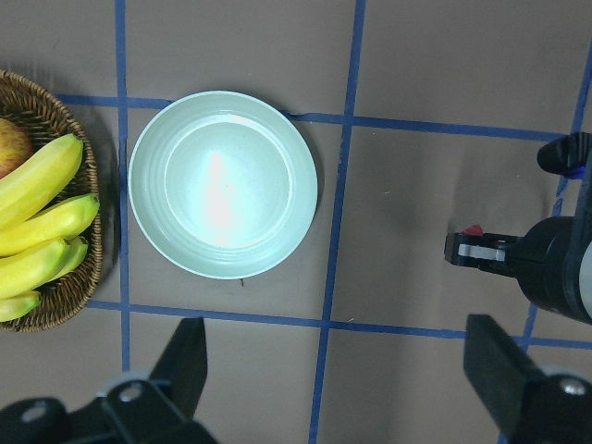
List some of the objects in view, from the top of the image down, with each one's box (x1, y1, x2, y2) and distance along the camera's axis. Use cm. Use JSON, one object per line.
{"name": "brown wicker basket", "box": [0, 69, 103, 332], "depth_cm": 44.1}
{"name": "light green plate", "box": [129, 92, 317, 278], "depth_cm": 46.5}
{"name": "red apple", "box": [0, 118, 34, 179], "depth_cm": 41.2}
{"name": "yellow banana", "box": [0, 134, 82, 229], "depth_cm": 39.8}
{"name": "yellow banana", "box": [0, 193, 99, 256], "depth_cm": 41.6}
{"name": "yellow banana", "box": [49, 236, 88, 280], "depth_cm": 43.8}
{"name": "yellow banana", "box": [0, 238, 69, 300], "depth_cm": 41.4}
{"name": "yellow banana", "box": [0, 290, 41, 322], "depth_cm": 44.5}

